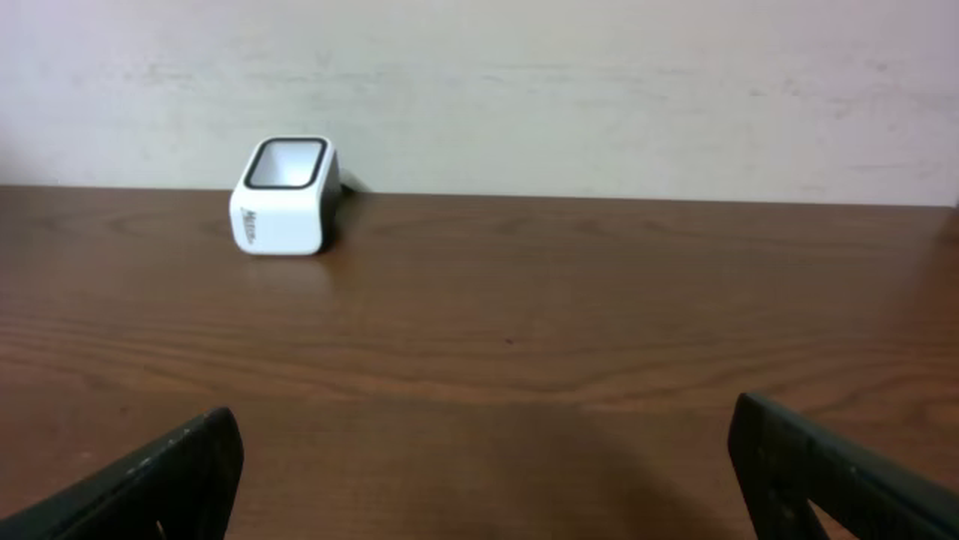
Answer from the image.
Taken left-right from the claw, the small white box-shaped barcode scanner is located 7.2 inches to the left.
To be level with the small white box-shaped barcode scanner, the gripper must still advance 14.7 inches.
